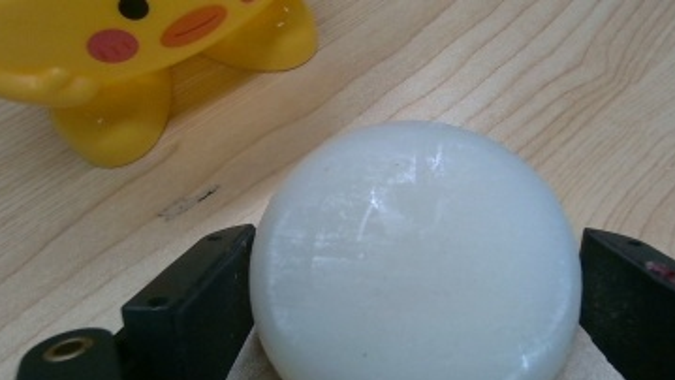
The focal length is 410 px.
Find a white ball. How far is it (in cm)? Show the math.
Pixel: (416, 281)
Opposite edges: (251, 284), (580, 284)
Apparent size = 580 - 251 = 329 px
Real size: about 6.1 cm
Depth = focal length * real size / apparent size = 410 * 6.1 / 329 = 7.6 cm
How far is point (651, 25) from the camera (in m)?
0.15
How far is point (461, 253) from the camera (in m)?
0.07
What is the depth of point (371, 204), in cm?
7.8
